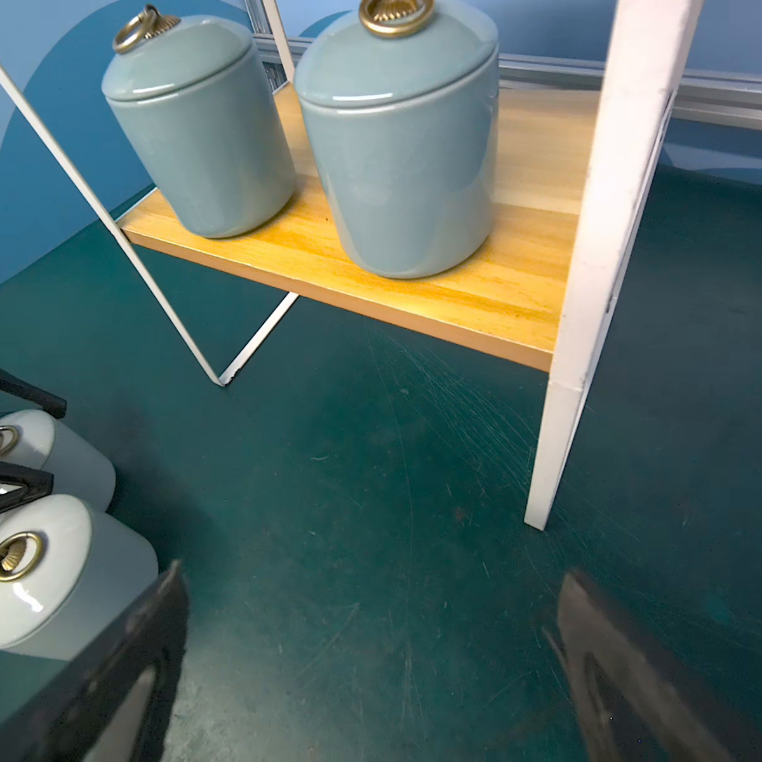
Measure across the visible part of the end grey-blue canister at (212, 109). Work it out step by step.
Real size ≈ 7.5 cm
Edge pixels: (136, 152), (267, 80)
Size in the image = √((267 - 136)² + (152 - 80)²) = 149 px
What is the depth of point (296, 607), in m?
0.279
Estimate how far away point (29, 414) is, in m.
0.310
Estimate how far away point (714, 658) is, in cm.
22.7
